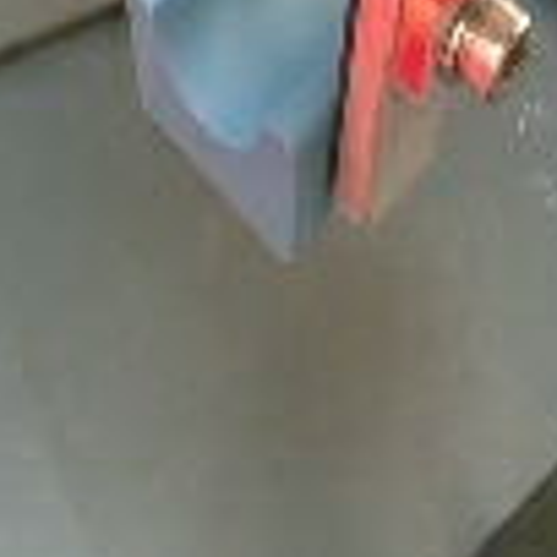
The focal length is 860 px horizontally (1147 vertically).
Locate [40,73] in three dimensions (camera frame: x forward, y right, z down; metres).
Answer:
(0.328, -0.093, -0.060)

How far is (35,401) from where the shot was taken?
27.0cm

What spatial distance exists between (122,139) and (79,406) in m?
0.085

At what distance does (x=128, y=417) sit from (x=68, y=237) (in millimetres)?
58

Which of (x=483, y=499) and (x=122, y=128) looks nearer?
(x=483, y=499)

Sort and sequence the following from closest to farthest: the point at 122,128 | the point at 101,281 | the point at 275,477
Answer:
the point at 275,477 → the point at 101,281 → the point at 122,128

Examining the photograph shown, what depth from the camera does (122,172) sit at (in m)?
0.311

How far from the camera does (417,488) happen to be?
10.54 inches

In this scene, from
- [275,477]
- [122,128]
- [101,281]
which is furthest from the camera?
[122,128]

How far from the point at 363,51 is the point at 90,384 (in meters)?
0.178

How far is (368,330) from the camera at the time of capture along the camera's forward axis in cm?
29.0

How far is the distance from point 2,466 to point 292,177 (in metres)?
0.164

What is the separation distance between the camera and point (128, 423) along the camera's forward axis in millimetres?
269

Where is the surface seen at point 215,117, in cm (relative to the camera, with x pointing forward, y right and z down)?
(14.4, -1.1, -2.0)

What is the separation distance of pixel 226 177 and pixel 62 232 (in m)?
0.166

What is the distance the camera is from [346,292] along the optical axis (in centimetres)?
29.6

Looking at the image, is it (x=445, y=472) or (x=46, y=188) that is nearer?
(x=445, y=472)

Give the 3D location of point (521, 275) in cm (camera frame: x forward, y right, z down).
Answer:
(30.4, 8.4, -0.1)

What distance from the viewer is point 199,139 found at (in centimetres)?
14.6

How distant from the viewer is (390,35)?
0.371ft

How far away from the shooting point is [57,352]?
278 millimetres

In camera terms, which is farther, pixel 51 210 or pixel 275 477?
pixel 51 210
